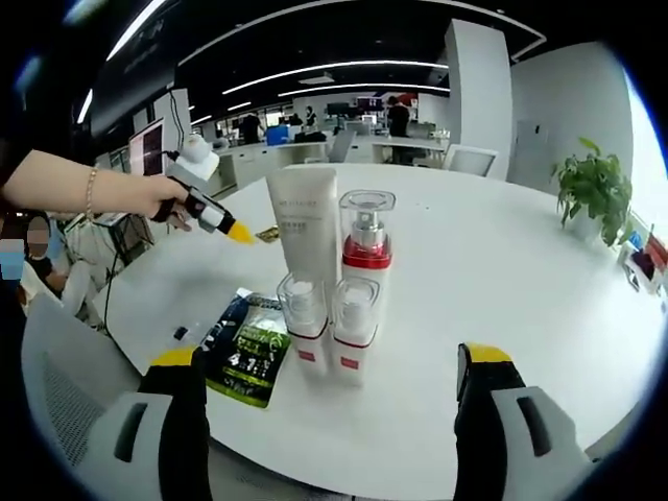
Quick one: how much further out is the surface at x=418, y=96 than the surface at x=358, y=232? Answer in a sentence.
From the viewpoint, the surface at x=418, y=96 is farther than the surface at x=358, y=232 by approximately 4231 millimetres.
Checking: how far is the surface at x=377, y=352 from my camera right now? Answer in a sentence.
The surface at x=377, y=352 lies at roughly 225 millimetres from the camera.
distance camera the surface at x=223, y=174
Answer in a sentence.
The z-distance from the camera to the surface at x=223, y=174 is 3444 millimetres.
